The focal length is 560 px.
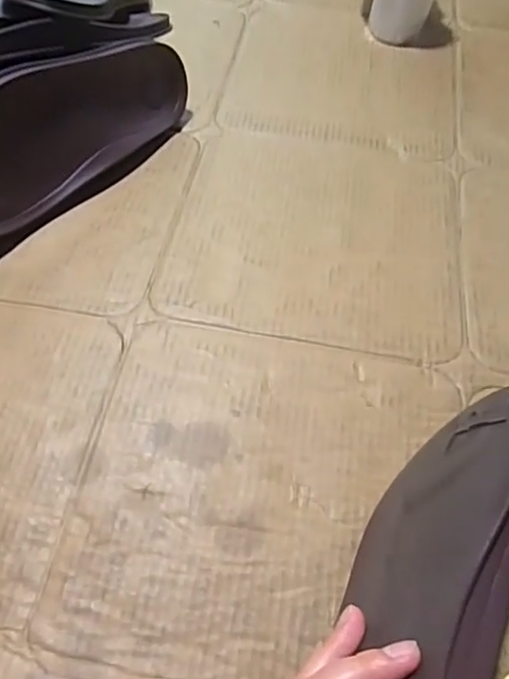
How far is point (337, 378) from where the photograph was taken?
38.9cm

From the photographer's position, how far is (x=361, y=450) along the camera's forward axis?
36.2 centimetres

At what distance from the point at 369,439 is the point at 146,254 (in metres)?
0.23

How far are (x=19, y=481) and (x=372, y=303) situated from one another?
0.917 ft

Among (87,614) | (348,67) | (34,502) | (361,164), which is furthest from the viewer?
(348,67)

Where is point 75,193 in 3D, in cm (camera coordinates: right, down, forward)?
(-15.4, -12.4, 48.3)

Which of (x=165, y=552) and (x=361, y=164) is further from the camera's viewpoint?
(x=361, y=164)

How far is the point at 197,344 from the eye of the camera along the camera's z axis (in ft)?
1.30

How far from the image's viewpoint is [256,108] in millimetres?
582

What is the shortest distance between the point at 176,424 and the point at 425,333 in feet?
0.64

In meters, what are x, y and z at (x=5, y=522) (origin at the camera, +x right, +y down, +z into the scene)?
(-0.151, 0.111, 0.322)

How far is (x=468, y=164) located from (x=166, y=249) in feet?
0.99

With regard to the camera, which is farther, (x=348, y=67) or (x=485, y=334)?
(x=348, y=67)

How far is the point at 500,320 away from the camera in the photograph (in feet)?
1.41

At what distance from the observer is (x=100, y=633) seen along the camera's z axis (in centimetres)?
29.0

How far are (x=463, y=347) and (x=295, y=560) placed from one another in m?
0.20

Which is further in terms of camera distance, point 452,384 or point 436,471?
point 452,384

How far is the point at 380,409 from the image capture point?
0.38m

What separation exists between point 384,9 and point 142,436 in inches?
21.95

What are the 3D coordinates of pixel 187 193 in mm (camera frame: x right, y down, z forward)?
(-59, -127, 499)

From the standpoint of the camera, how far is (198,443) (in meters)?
0.35

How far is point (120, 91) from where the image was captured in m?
0.50

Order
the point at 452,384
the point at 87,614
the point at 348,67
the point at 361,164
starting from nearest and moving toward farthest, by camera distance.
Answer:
the point at 87,614 → the point at 452,384 → the point at 361,164 → the point at 348,67
